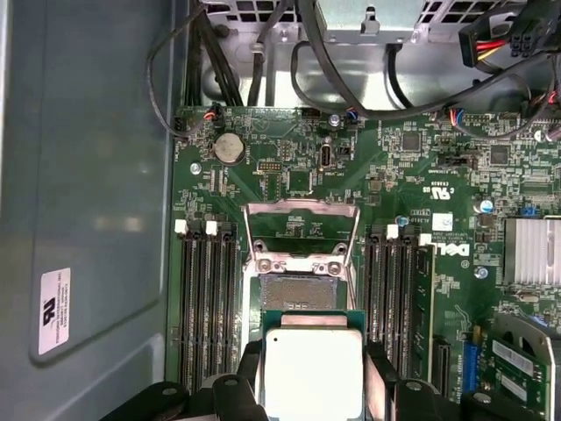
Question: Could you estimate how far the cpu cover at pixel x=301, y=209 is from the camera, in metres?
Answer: around 0.235 m

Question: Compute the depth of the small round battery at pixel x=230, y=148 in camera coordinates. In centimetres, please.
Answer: around 23.6 cm

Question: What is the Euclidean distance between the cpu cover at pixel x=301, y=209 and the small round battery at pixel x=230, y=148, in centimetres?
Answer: around 6.4 cm

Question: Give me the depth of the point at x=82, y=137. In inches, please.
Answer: around 5.5 in

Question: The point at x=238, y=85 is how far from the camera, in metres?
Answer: around 0.257 m

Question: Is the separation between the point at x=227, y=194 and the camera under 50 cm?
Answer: yes

